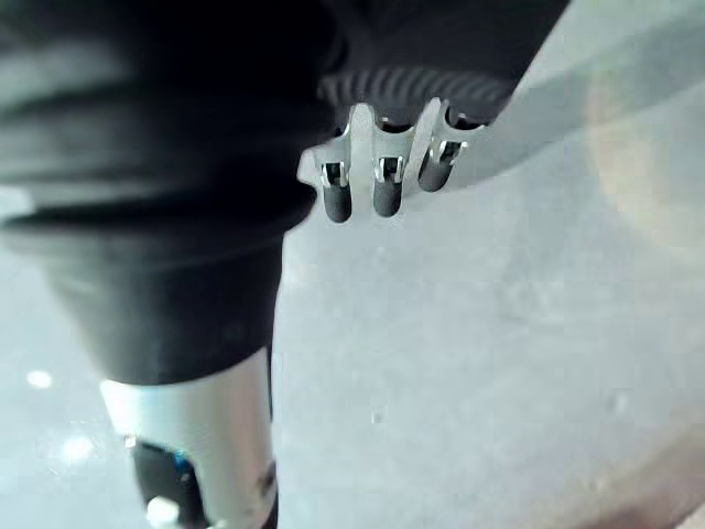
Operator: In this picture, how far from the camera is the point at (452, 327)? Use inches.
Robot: 7.6
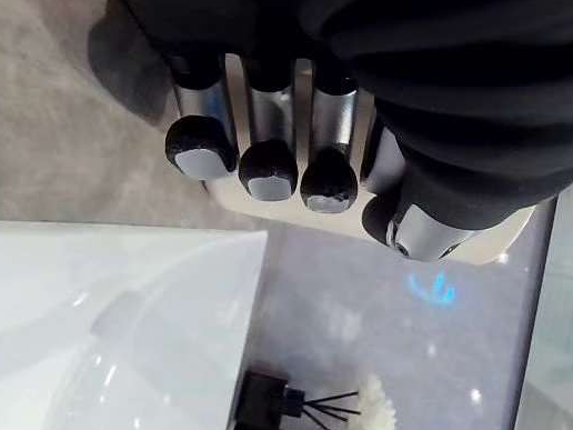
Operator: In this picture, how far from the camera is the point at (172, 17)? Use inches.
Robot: 3.1
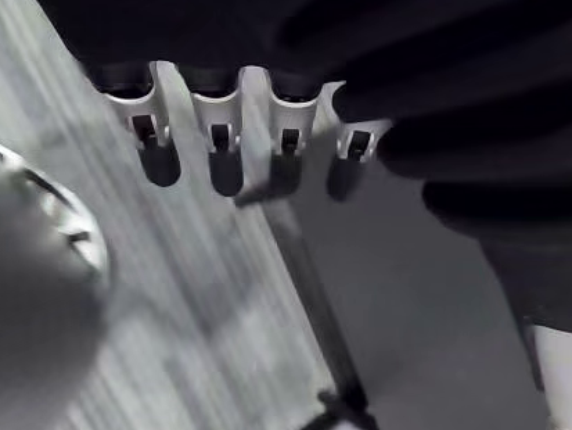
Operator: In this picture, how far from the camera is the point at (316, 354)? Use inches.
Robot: 30.5
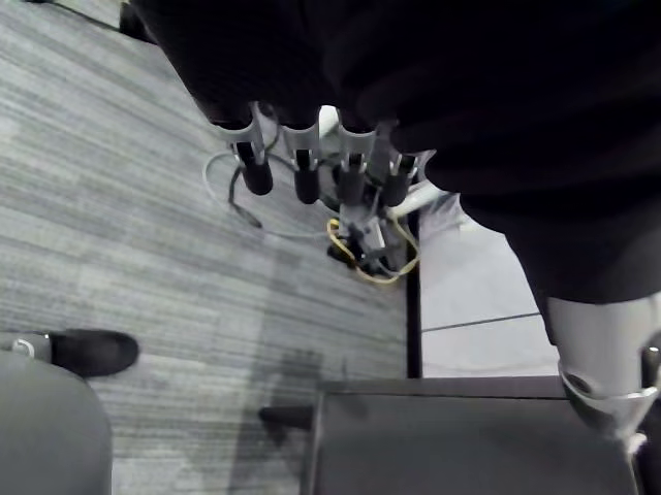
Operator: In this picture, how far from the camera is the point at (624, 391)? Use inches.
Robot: 3.3
